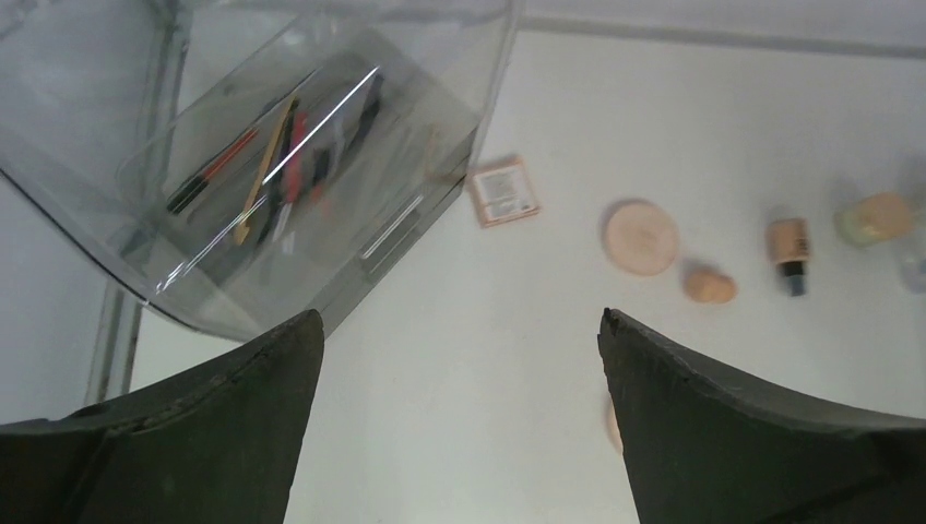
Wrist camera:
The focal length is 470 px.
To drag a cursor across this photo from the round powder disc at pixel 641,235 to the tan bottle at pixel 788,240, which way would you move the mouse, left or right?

right

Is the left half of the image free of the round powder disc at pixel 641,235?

yes

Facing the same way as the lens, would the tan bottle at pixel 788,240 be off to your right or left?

right

